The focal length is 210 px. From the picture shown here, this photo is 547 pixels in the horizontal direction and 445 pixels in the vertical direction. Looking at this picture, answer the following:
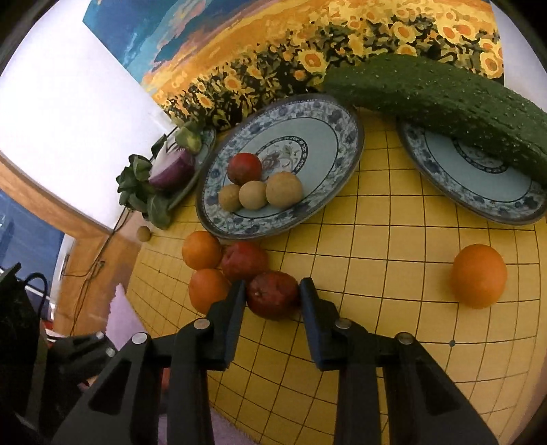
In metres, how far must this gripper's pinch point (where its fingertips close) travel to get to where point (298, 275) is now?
0.017

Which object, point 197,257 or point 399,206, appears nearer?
point 399,206

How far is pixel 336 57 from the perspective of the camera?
0.153 meters

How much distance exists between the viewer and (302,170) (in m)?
0.167

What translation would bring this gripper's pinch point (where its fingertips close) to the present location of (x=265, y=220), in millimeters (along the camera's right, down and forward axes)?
(-8, -43, 30)

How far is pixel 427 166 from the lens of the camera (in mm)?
105

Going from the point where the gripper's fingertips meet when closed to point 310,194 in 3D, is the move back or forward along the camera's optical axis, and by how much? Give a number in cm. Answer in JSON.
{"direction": "forward", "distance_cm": 2.0}

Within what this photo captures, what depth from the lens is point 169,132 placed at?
37.9 cm

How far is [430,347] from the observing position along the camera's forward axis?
0.242 ft

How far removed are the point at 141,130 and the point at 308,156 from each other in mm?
395

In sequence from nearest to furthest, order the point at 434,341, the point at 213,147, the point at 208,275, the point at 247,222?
1. the point at 434,341
2. the point at 208,275
3. the point at 247,222
4. the point at 213,147

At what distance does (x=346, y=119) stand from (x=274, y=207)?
9.9cm

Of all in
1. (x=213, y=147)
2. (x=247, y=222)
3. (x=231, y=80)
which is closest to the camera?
(x=247, y=222)

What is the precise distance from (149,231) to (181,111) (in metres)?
0.204

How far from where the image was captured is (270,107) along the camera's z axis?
0.220 m

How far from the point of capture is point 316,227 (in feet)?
0.472

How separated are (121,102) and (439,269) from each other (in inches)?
21.06

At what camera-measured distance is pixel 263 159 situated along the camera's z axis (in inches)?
7.92

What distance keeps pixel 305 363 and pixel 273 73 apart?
275mm

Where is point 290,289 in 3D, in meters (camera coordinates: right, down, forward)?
(0.008, 0.032, 0.107)

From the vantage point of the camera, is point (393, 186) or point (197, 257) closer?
point (393, 186)

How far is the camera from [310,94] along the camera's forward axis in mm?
190

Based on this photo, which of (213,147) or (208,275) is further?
(213,147)

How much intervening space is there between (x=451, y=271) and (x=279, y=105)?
0.760 feet

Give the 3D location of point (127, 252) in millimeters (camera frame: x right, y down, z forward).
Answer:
(-280, 45, 328)

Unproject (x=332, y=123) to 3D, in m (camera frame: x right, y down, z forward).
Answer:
(0.053, -0.097, 0.170)

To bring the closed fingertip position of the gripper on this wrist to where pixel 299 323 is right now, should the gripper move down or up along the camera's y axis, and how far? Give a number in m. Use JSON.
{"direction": "down", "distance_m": 0.022}
